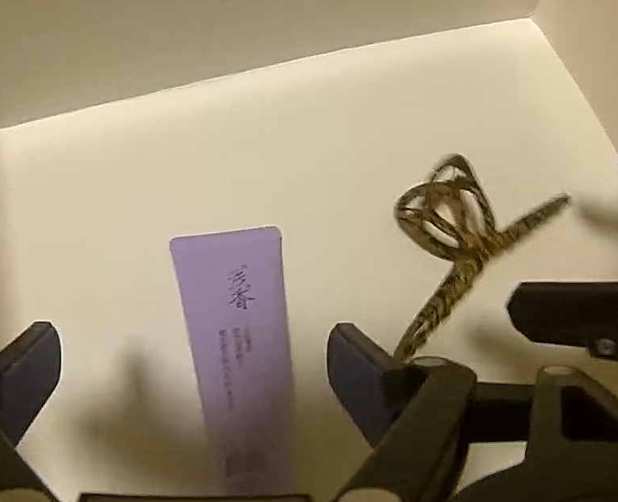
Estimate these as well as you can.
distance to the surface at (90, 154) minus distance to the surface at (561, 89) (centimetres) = -5.1
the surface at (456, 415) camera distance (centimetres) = 8.9
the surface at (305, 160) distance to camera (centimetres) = 27.3
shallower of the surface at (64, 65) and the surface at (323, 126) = surface at (64, 65)
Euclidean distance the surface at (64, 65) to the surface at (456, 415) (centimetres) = 22.3
